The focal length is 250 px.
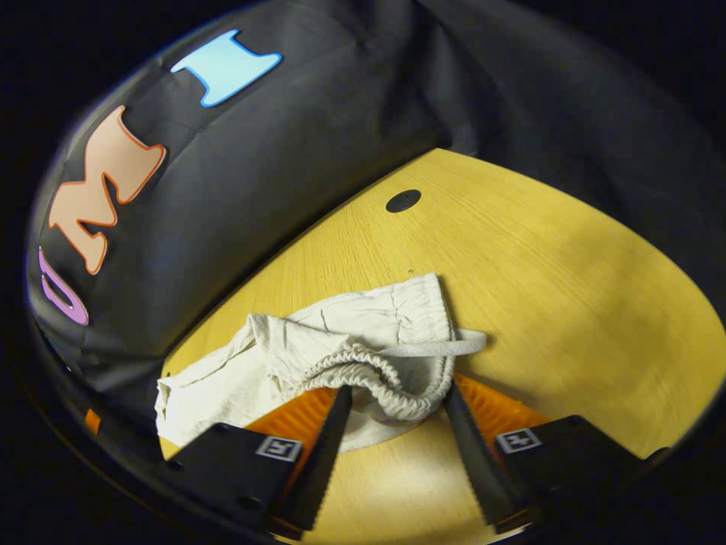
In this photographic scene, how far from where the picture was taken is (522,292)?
0.158 m

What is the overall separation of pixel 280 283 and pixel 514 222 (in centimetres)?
33.0

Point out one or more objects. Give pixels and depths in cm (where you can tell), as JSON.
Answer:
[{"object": "flat drawstring", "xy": [435, 350], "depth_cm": 13.5}, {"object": "gathered elastic waistband", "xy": [391, 381]}, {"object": "trousers", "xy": [330, 340]}]

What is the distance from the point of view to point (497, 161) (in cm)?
34.7

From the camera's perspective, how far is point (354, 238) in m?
0.324

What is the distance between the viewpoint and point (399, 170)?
14.83 inches

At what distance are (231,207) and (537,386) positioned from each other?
17.42 inches

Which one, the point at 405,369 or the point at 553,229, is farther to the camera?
the point at 553,229

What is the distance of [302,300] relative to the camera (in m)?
0.301

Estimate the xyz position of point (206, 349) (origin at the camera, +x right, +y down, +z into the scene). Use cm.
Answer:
(-31.0, 16.3, 37.7)

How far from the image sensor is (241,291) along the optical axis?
1.393 feet

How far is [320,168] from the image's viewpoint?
13.23 inches

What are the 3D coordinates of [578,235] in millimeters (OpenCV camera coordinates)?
(191, -41, 150)

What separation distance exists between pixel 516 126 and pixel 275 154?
0.393 meters

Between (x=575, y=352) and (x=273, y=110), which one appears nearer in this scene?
(x=575, y=352)

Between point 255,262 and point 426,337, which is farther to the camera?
point 255,262

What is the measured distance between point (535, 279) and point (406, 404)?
145mm

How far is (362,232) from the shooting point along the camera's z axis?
322mm
